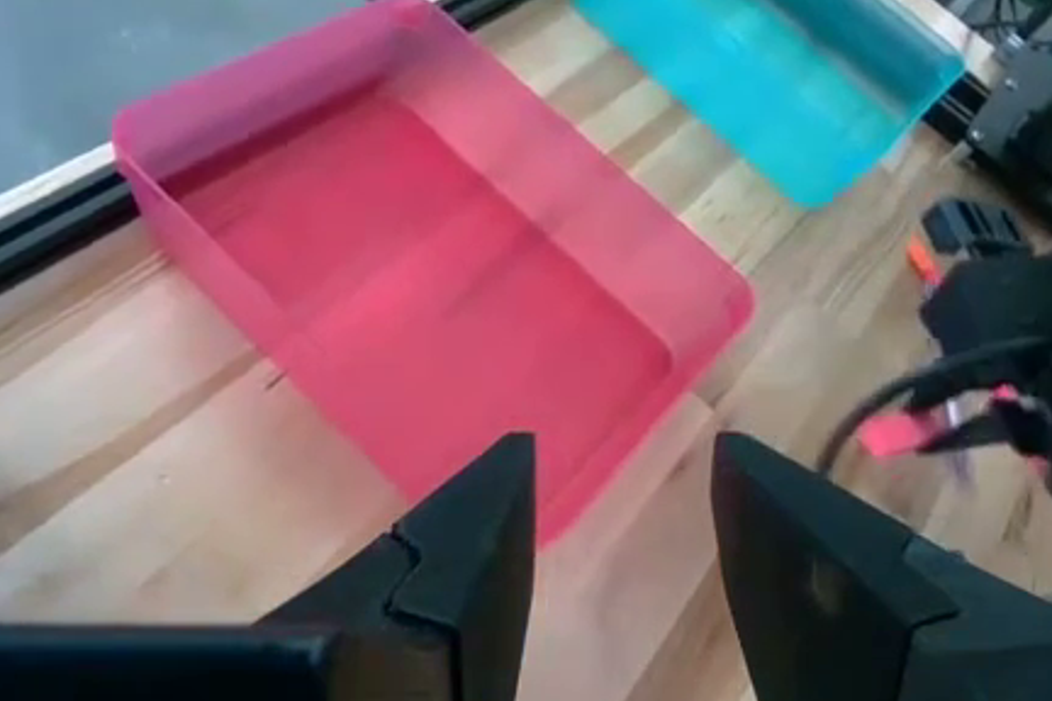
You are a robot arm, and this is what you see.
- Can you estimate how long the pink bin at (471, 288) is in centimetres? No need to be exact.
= 27
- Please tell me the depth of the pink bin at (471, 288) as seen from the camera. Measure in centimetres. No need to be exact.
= 42
